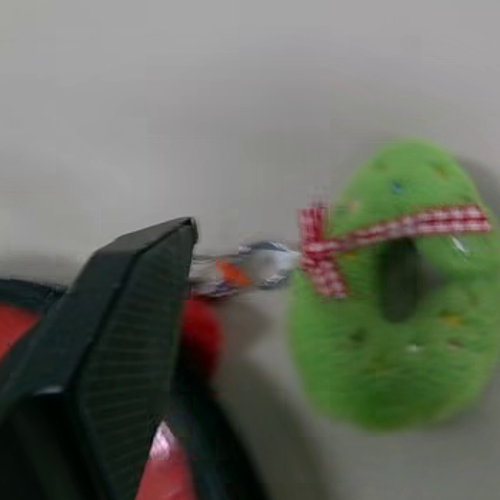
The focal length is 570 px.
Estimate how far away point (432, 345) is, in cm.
13.6
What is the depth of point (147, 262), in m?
0.079
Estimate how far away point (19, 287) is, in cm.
15.9
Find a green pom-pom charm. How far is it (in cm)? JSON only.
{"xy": [410, 327], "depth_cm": 14.0}
